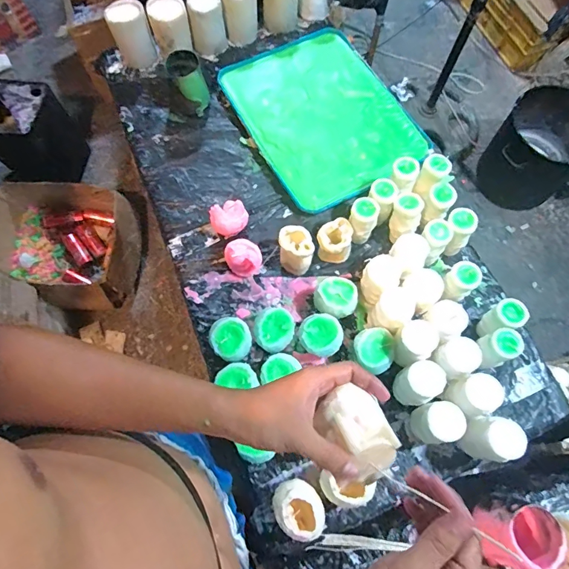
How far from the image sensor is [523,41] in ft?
6.002

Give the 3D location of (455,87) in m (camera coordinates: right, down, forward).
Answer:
(0.760, -0.876, 1.799)

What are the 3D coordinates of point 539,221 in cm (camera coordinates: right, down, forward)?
(101.4, -25.1, 160.8)

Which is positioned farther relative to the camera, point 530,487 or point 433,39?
point 433,39

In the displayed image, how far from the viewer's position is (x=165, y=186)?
867 millimetres

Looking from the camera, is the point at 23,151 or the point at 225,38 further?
the point at 23,151

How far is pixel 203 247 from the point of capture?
0.815 m

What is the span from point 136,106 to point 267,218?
0.406 meters

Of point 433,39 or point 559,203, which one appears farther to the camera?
point 433,39

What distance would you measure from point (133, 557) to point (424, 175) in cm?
75.0

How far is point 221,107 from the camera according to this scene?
0.935 metres

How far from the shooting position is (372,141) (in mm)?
903

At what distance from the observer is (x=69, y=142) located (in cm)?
154.2

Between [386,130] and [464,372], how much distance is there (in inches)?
22.54

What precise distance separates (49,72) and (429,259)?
1883 mm

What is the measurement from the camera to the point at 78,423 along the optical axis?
378 mm

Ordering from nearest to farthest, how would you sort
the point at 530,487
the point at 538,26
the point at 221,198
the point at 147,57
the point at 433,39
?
the point at 530,487
the point at 221,198
the point at 147,57
the point at 538,26
the point at 433,39

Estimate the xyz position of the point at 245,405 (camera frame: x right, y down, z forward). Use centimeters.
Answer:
(-3.5, 10.9, 36.4)

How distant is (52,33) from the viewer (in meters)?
1.809

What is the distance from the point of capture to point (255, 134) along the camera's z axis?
0.902 metres

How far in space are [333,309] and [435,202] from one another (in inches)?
10.86

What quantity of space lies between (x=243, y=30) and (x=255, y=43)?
4.1cm

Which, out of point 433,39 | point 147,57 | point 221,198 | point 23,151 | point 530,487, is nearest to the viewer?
point 530,487
